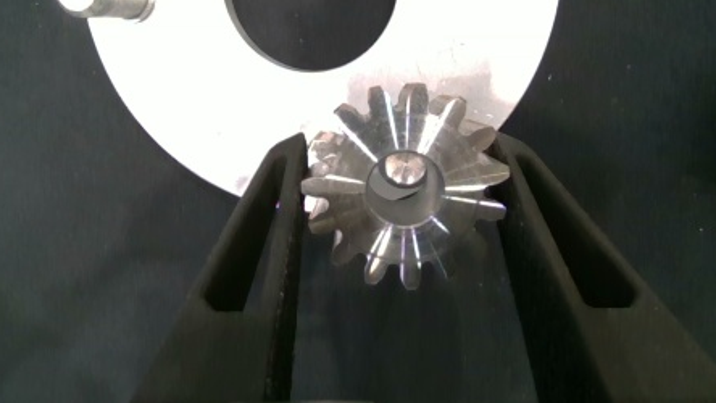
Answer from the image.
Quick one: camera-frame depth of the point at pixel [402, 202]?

around 0.102 metres

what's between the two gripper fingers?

A silvery toothed gear is between the two gripper fingers.

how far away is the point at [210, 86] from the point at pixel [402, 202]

around 0.086 metres

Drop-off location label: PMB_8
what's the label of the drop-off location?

PMB_8

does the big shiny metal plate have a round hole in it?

Yes, the plate has a large round hole in it.

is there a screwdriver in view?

No

